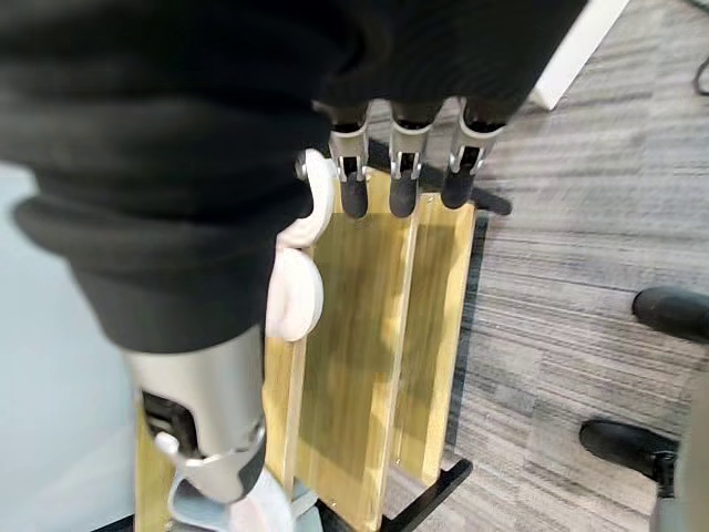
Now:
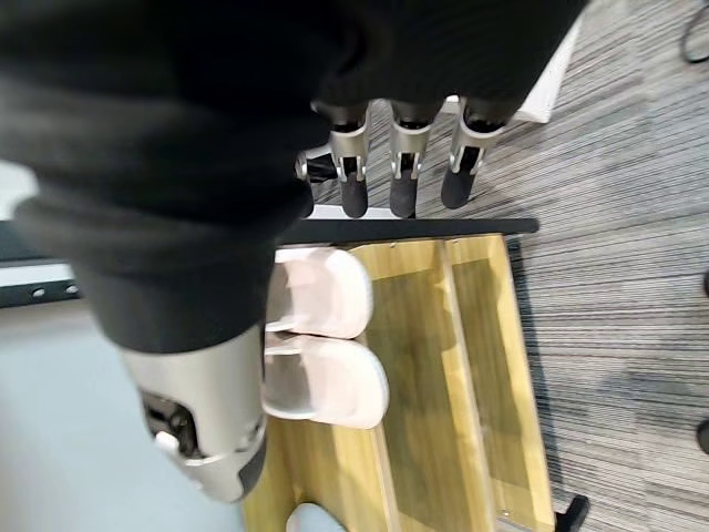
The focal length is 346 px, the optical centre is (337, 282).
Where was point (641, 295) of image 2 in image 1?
[577, 298]
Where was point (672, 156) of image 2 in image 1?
[650, 178]
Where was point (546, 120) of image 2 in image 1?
[552, 107]
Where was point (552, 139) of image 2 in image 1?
[551, 127]
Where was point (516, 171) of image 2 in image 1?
[508, 149]
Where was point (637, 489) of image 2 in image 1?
[516, 464]
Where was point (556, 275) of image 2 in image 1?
[510, 261]
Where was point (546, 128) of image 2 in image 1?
[549, 115]
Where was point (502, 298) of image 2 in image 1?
[455, 268]
